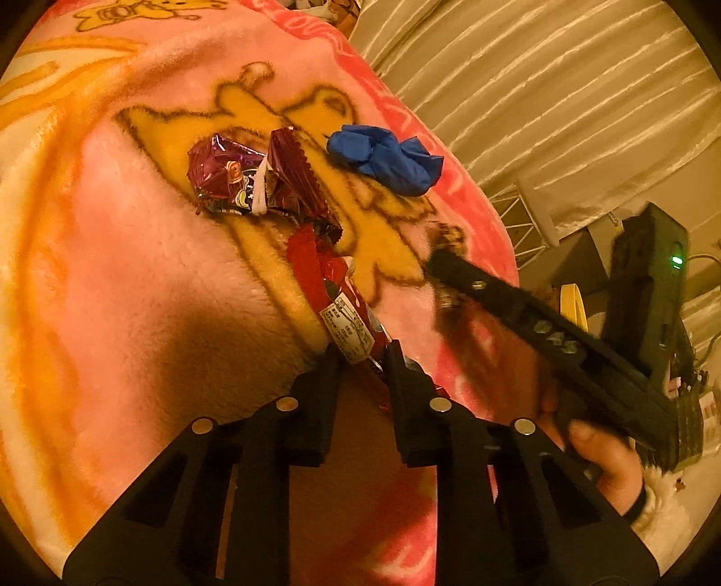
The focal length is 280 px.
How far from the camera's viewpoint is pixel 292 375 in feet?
0.32

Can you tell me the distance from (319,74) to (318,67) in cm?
1.1

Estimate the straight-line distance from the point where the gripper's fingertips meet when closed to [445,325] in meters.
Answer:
0.07

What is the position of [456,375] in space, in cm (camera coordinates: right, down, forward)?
(5.9, 5.5, 16.0)

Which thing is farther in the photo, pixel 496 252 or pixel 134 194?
pixel 496 252

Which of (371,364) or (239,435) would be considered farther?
(371,364)

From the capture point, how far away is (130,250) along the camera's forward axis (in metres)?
0.07

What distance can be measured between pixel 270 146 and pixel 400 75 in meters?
1.40

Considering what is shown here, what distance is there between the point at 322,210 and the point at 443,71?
1.35m

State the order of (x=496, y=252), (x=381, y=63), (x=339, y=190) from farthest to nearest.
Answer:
(x=381, y=63)
(x=496, y=252)
(x=339, y=190)

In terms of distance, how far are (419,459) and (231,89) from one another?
0.706 ft

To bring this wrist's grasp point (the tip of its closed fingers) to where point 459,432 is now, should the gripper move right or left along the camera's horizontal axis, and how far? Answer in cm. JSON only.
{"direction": "right", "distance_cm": 2.6}

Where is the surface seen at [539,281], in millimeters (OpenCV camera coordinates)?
(1043, -33, 1384)

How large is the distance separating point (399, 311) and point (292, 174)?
9.3 cm

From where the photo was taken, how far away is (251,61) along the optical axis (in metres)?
0.15

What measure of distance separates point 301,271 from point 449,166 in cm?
24.1

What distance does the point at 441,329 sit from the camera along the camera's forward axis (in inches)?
6.65

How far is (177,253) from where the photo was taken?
80 mm

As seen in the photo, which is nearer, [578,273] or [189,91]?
[189,91]

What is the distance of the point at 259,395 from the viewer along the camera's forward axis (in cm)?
8.6

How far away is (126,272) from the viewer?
67 millimetres

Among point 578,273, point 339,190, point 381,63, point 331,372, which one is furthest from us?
point 578,273

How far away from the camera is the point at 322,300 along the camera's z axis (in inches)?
4.20

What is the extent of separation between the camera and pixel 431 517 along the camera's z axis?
0.344ft

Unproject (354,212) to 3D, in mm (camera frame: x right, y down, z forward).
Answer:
(-4, -43, 157)

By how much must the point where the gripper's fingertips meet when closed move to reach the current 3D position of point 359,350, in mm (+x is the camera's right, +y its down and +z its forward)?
(0, -9, -20)

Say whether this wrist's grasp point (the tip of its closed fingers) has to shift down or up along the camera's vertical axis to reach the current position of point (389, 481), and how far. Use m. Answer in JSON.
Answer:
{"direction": "down", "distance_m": 0.052}
